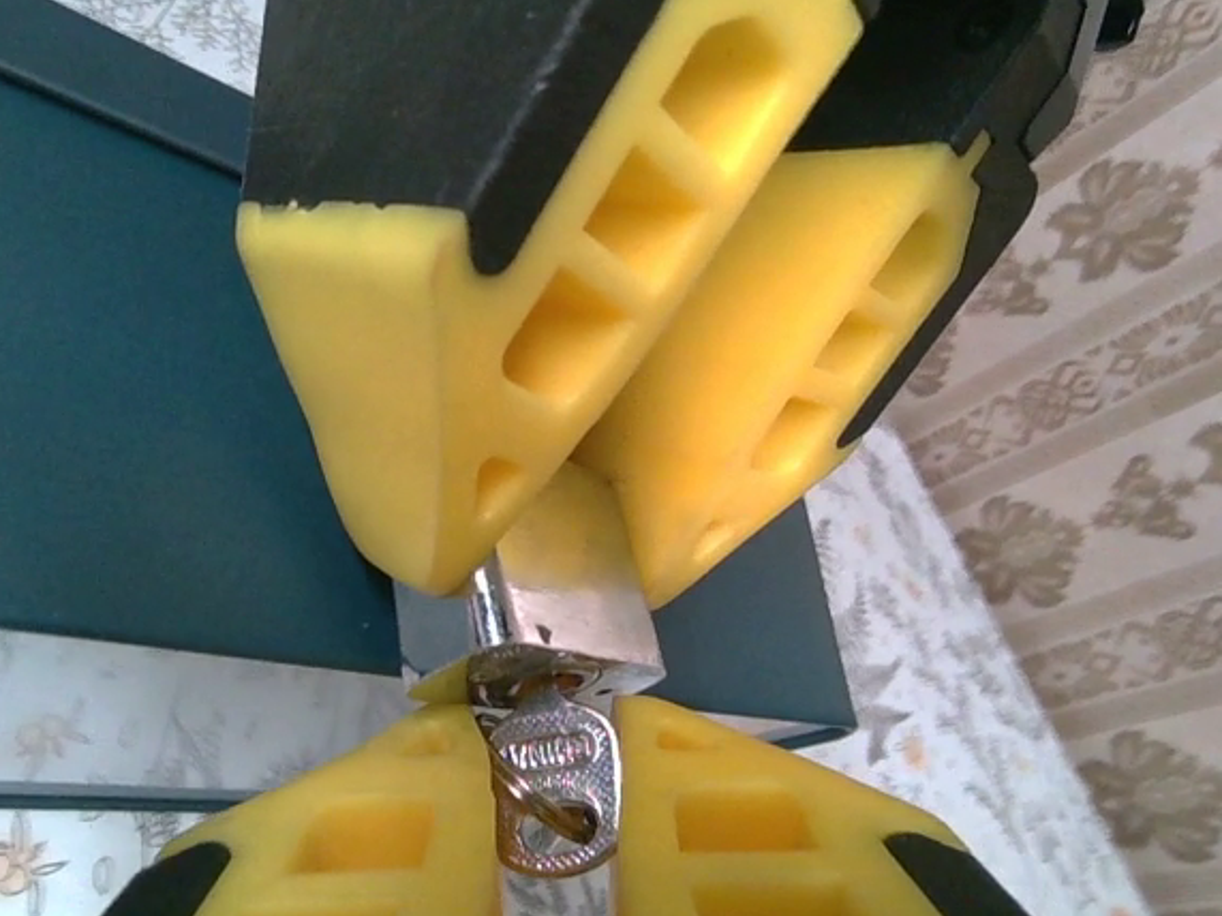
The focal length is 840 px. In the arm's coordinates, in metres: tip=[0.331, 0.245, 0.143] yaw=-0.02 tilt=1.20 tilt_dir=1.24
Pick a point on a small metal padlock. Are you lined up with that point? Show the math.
Small metal padlock: pixel (570, 568)
Going straight down, the gripper lands at: (554, 745)
Offset right in the image: about -0.008 m
Offset up in the image: about 0.014 m
Image right, in the arm's axes = (cos(yaw), sin(yaw)) = (cos(-0.02), sin(-0.02)) = (1.000, -0.020)
Image up, in the arm's axes = (-sin(yaw), cos(yaw)) = (0.020, 1.000)
Move = offset right * image right + offset up * image up = -0.008 * (1.000, -0.020) + 0.014 * (0.020, 1.000) = (-0.008, 0.014) m
New position = tip + move = (0.331, 0.245) + (-0.008, 0.014) = (0.323, 0.259) m
Length of the move = sqrt((-0.008)^2 + 0.014^2) = 0.016 m
Lined up (within 0.02 m)? 0.016 < 0.02, so yes
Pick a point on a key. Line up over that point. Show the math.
Key: pixel (542, 797)
Going straight down, the gripper lands at: (554, 745)
Offset right in the image: about -0.009 m
Offset up in the image: about -0.008 m
Image right, in the arm's axes = (cos(yaw), sin(yaw)) = (cos(-0.02), sin(-0.02)) = (1.000, -0.020)
Image up, in the arm's axes = (-sin(yaw), cos(yaw)) = (0.020, 1.000)
Move = offset right * image right + offset up * image up = -0.009 * (1.000, -0.020) + (-0.008) * (0.020, 1.000) = (-0.009, -0.008) m
New position = tip + move = (0.331, 0.245) + (-0.009, -0.008) = (0.322, 0.237) m
Length of the move = sqrt((-0.009)^2 + (-0.008)^2) = 0.012 m
Lined up already (within 0.02 m)? 0.012 < 0.02, so yes
